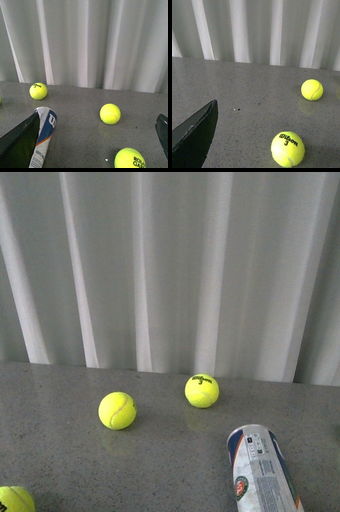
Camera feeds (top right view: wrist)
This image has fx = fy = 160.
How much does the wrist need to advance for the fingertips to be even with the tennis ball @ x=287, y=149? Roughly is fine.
12 cm.
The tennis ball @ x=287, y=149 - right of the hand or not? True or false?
True.
